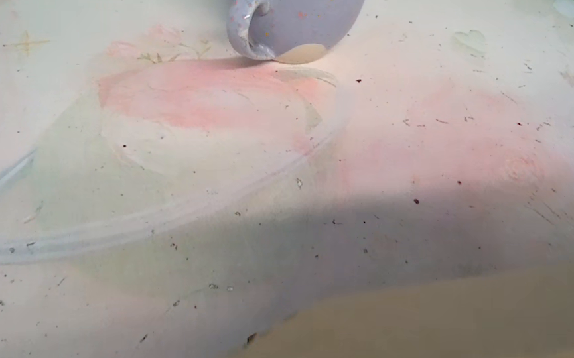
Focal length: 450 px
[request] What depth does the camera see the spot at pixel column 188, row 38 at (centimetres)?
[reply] 38.9
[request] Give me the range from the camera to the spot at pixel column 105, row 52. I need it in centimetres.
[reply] 36.7
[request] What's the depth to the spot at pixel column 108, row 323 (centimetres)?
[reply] 23.8
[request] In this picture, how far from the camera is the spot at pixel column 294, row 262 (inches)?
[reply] 10.6
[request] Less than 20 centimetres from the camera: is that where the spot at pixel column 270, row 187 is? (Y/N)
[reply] N
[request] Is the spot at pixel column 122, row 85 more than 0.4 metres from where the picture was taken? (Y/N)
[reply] N
